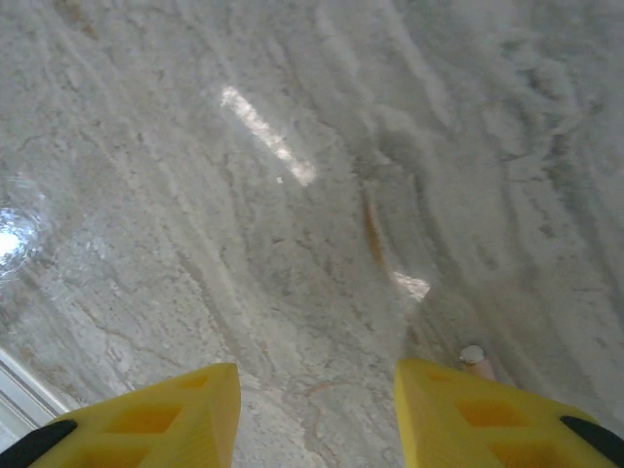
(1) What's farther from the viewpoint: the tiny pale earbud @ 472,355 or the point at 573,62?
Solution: The tiny pale earbud @ 472,355
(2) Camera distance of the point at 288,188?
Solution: About 9 centimetres
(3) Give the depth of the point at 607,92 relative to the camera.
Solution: About 6 centimetres
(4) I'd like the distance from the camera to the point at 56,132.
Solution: About 11 centimetres
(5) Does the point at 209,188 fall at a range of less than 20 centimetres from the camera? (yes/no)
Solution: Yes
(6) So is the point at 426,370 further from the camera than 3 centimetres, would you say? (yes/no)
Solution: Yes
